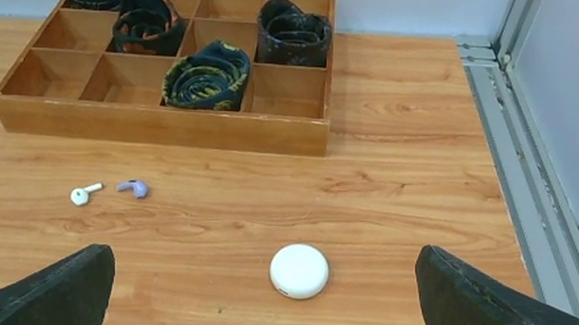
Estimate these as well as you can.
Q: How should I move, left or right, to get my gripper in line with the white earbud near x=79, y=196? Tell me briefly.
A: Horizontally, the white earbud near x=79, y=196 is offset from the gripper to the left.
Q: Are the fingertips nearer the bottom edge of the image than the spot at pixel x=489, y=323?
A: No.
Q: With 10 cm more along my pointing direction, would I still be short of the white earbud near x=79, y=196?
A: yes
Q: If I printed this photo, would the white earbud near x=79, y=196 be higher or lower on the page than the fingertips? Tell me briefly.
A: In the photo, the white earbud near x=79, y=196 appears higher than the fingertips.
